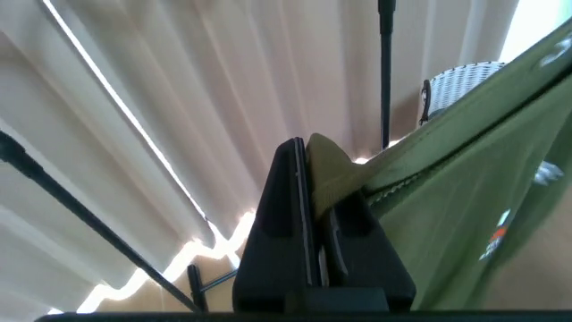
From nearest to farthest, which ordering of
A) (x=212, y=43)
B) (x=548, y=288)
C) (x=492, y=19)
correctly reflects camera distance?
1. (x=212, y=43)
2. (x=548, y=288)
3. (x=492, y=19)

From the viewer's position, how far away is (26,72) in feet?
2.00

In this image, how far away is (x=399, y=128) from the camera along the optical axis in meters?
1.22

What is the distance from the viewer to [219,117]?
0.86 metres

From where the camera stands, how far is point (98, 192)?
0.83 meters

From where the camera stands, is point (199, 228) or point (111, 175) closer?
point (111, 175)

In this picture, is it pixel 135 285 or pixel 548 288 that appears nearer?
pixel 548 288

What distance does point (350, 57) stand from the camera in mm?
907

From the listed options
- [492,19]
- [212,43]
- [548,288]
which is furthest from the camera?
[492,19]

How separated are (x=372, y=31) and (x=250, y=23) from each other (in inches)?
15.05

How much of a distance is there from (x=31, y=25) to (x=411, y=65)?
106.9 cm

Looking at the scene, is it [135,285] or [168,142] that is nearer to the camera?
[168,142]

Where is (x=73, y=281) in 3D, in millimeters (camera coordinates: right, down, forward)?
(-736, 413, 1004)

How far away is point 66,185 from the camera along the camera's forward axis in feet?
2.55

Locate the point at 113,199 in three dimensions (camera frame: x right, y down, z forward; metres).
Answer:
(-0.516, 0.111, 0.874)

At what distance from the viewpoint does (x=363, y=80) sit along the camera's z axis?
3.231ft

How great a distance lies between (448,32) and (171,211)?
1162mm

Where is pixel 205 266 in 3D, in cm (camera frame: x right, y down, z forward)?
(-31.3, 40.8, 114.8)

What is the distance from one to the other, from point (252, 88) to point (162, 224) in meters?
0.59

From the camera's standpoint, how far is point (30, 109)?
64.8 centimetres

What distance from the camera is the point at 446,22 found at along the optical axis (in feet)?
3.24

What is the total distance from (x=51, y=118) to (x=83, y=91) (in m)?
0.10

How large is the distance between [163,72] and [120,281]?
824 mm
